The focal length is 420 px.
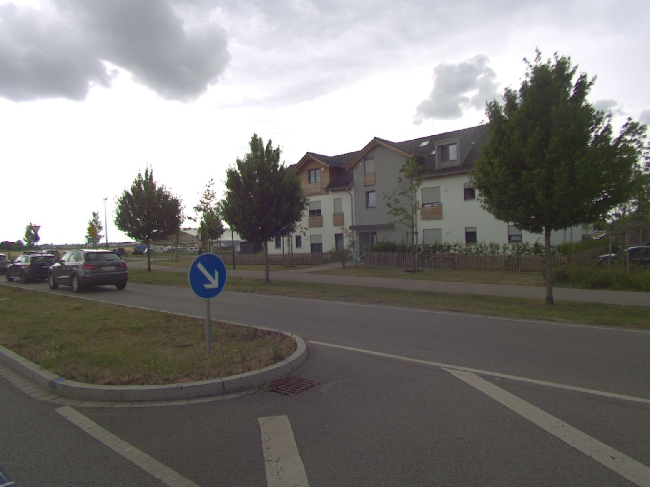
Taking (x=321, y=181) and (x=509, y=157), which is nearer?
(x=509, y=157)

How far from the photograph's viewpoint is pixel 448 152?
2910 cm

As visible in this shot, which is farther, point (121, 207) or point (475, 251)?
point (475, 251)

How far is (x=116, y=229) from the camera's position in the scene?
2671 centimetres

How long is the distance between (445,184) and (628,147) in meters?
18.3

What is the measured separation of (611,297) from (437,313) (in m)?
8.13

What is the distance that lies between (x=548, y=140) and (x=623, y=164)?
1.84 metres

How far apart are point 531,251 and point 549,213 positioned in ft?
53.4

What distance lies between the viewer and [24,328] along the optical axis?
7.32 m

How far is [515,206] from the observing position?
12.1 m

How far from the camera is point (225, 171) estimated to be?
20118 mm

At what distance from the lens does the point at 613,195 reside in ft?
37.2

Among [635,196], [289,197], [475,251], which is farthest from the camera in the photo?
[475,251]

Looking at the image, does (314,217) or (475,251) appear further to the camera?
(314,217)

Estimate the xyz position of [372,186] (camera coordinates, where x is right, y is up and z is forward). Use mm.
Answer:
(3640, 4353, 32805)

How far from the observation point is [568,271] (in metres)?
17.2

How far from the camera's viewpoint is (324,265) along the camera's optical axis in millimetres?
30106

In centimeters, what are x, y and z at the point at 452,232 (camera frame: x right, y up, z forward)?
(866, 76, 2891)

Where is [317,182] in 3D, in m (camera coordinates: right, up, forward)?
(-0.74, 5.16, 36.24)

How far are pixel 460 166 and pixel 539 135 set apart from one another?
17769 mm

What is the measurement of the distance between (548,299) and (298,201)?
1140 centimetres

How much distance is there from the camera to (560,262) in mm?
19314

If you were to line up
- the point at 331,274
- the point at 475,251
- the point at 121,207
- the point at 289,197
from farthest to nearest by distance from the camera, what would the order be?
the point at 475,251 → the point at 121,207 → the point at 331,274 → the point at 289,197
